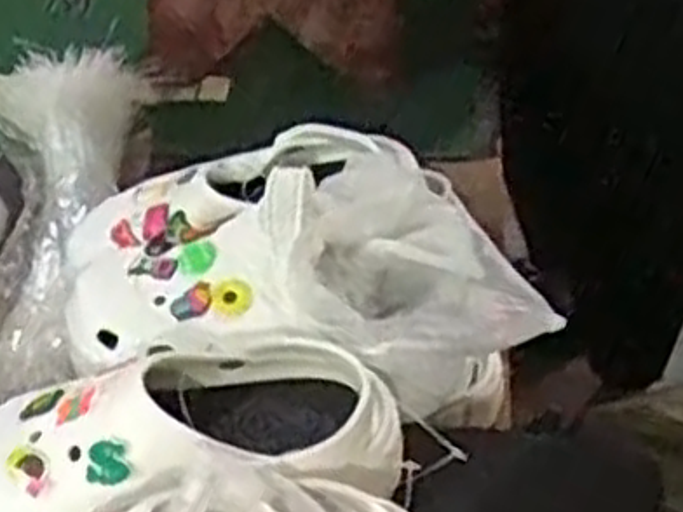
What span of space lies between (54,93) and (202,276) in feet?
1.570

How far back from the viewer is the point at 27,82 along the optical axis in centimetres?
117.8

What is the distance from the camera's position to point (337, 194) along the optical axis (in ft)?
2.485

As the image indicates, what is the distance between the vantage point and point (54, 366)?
853mm

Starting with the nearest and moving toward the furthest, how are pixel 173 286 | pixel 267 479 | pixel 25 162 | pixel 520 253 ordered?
pixel 267 479 < pixel 173 286 < pixel 25 162 < pixel 520 253

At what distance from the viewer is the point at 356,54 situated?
1.215 meters

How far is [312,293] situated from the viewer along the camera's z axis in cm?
70.7

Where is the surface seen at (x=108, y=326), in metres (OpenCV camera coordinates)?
(-0.144, 0.044, 0.724)

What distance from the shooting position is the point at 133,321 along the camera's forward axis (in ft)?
2.372

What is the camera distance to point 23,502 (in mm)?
604

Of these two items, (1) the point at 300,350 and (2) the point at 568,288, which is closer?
(1) the point at 300,350

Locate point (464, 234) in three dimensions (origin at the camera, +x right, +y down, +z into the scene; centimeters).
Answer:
(7.5, -1.3, 72.3)

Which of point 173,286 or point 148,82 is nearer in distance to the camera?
point 173,286

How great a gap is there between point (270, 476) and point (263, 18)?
2.304 ft

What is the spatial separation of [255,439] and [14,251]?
1.192 feet

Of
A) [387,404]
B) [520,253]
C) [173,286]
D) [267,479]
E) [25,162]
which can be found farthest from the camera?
[520,253]

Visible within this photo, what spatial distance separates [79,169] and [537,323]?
50.0cm

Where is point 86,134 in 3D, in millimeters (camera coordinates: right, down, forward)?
(-240, -114, 1096)

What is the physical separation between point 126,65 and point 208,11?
4.31 inches

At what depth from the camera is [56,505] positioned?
0.603 m

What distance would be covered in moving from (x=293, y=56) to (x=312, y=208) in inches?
20.31

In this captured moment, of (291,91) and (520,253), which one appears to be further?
(520,253)

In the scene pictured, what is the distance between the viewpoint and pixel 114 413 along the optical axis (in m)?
0.603
